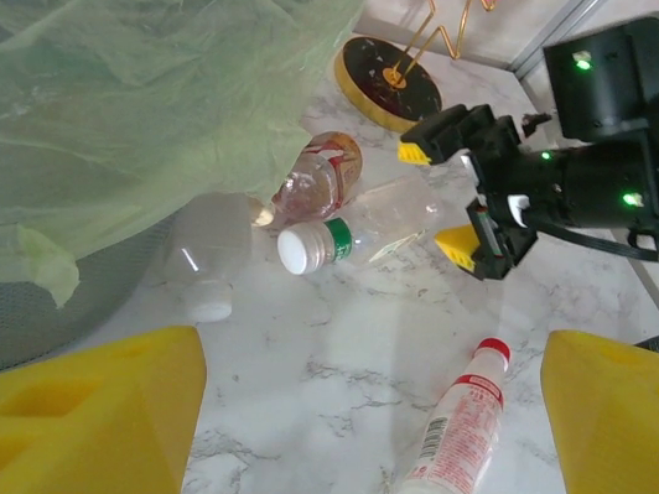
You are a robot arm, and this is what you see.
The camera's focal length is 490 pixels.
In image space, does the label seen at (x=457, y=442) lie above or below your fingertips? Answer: Below.
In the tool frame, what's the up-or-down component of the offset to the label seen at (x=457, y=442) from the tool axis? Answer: Down: 244 millimeters.
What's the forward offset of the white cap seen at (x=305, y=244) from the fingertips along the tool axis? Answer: 243 millimeters.
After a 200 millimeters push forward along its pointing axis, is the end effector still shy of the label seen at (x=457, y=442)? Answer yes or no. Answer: No.
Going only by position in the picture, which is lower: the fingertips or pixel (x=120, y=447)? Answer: Pixel (x=120, y=447).
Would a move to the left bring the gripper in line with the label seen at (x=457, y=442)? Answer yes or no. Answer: No.
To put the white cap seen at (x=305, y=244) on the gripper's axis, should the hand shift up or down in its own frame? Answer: Down.
